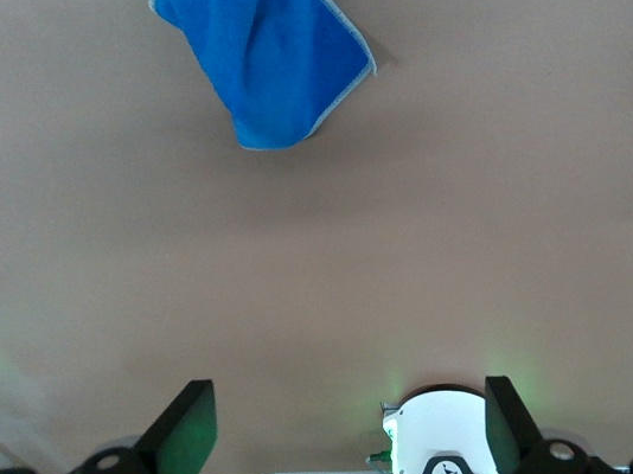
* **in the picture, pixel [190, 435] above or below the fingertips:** below
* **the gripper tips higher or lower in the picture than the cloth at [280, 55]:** lower
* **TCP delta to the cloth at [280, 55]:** left 0.06 m; up 0.16 m; forward 0.20 m
